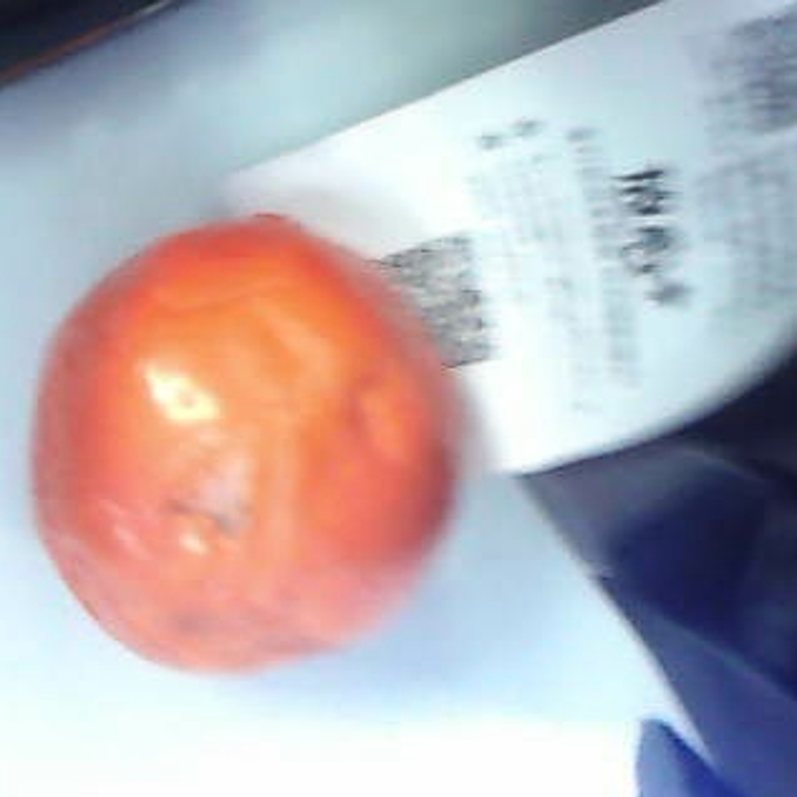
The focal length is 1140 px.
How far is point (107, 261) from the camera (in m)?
0.243
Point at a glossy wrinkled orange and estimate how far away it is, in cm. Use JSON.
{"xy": [243, 435], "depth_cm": 17.4}
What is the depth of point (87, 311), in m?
0.199
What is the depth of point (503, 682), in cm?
25.8
